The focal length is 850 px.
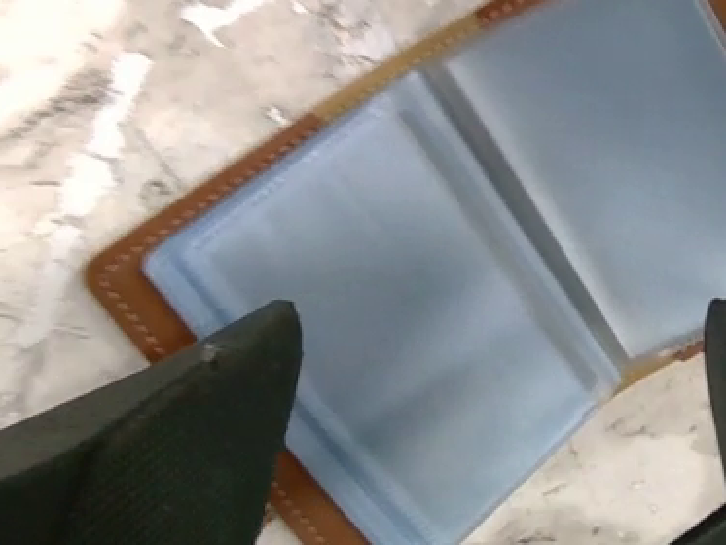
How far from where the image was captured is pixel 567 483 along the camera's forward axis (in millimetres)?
222

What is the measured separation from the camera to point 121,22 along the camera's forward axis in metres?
0.181

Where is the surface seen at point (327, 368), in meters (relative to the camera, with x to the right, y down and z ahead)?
(-0.007, 0.021, 0.190)

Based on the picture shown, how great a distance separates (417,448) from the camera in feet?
0.644

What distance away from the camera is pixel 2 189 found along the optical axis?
7.18 inches

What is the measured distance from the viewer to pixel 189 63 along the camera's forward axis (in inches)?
7.28

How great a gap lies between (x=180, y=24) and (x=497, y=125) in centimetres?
7.0

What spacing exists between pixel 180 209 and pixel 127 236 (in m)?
0.011

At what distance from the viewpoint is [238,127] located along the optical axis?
0.622ft

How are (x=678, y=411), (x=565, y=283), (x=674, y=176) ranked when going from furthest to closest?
(x=678, y=411) → (x=565, y=283) → (x=674, y=176)

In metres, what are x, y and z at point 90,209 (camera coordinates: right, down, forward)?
(-0.054, -0.013, 0.186)

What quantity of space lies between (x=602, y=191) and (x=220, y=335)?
3.91 inches

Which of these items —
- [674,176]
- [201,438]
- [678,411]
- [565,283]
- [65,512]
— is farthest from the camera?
[678,411]

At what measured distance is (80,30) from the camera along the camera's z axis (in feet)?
0.591

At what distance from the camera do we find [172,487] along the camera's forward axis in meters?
0.104

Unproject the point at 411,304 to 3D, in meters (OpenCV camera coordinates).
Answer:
(0.012, 0.007, 0.193)

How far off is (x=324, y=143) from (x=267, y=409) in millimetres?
66

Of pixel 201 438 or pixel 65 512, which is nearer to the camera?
pixel 65 512

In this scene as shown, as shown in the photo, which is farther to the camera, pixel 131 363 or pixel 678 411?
pixel 678 411

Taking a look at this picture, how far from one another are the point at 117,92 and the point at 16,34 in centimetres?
2.1

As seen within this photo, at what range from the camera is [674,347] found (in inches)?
8.22

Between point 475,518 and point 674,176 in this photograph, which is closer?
point 674,176
